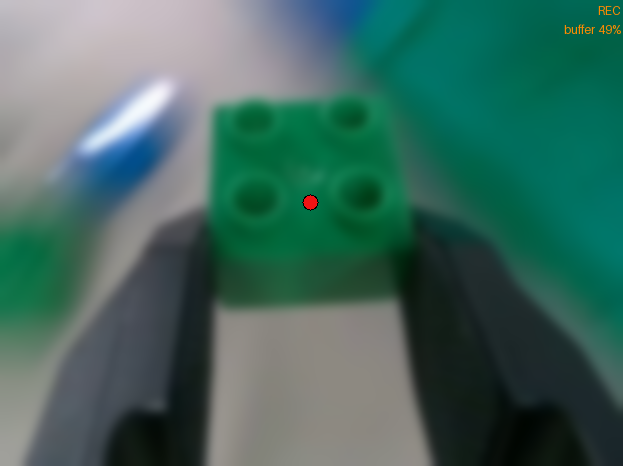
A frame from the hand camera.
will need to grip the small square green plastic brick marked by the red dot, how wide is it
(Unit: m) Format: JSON {"answer_m": 0.031}
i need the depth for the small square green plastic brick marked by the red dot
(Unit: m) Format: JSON {"answer_m": 0.089}
